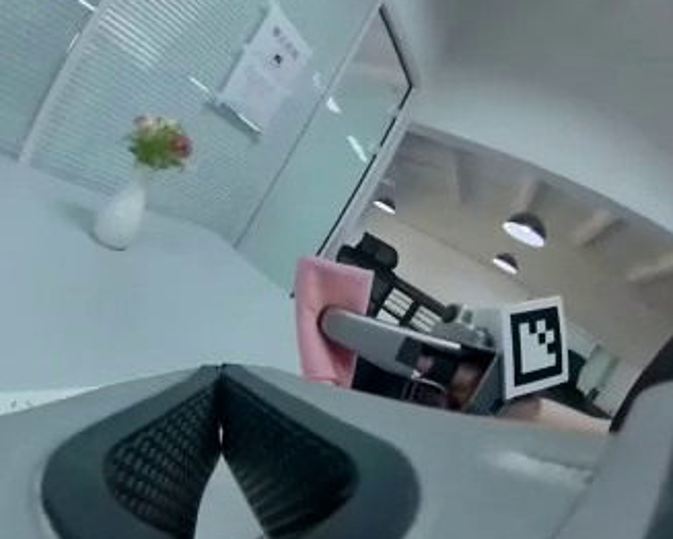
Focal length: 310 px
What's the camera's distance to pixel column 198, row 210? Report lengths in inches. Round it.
48 in.
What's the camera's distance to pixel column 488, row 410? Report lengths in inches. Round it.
9 in.
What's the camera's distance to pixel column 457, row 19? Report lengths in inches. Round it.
101 in.
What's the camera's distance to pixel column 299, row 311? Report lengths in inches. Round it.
10 in.
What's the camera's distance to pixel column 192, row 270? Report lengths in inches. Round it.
30 in.
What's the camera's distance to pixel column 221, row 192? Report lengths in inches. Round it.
51 in.
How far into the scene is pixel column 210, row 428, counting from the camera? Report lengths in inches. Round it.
4 in.
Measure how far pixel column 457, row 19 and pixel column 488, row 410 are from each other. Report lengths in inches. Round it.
141 in.
